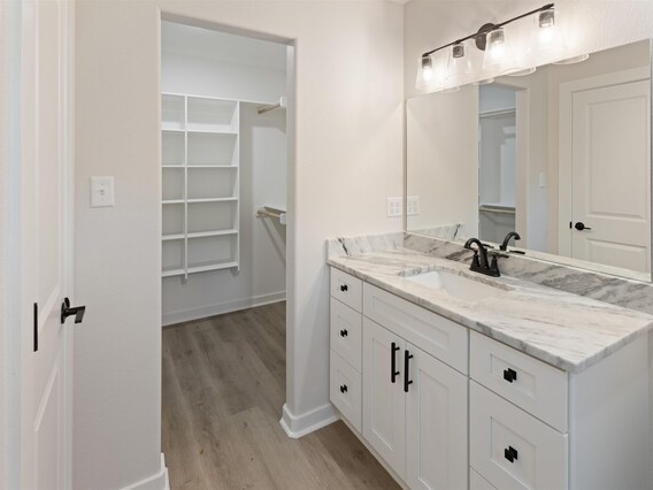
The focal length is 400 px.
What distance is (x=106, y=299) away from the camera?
163cm

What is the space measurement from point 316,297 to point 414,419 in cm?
85

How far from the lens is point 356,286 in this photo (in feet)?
6.37

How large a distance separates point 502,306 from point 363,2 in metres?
1.82

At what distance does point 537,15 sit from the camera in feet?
5.25

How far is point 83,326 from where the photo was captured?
1596 mm

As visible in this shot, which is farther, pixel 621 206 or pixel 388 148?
pixel 388 148

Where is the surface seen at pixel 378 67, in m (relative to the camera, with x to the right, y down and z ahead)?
(0.30, -1.03, 2.30)

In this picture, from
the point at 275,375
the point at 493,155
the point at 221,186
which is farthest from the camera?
the point at 221,186

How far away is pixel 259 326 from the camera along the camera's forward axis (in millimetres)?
3711

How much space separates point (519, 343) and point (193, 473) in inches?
63.4

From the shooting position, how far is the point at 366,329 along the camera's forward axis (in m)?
1.88

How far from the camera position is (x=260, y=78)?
404cm

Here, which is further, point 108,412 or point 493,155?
point 493,155

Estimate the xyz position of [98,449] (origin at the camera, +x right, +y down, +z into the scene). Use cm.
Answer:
(-92, 82, 164)

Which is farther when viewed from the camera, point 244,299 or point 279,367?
point 244,299

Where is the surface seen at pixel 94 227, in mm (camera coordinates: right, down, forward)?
(-902, -70, 1589)

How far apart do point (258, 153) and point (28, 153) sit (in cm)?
349

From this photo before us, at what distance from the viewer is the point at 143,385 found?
1719 millimetres

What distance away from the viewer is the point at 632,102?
134cm

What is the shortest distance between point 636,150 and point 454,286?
905 mm

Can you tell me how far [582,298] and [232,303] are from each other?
10.9 ft

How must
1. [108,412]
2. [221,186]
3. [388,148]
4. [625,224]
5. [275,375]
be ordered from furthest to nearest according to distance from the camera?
1. [221,186]
2. [275,375]
3. [388,148]
4. [108,412]
5. [625,224]
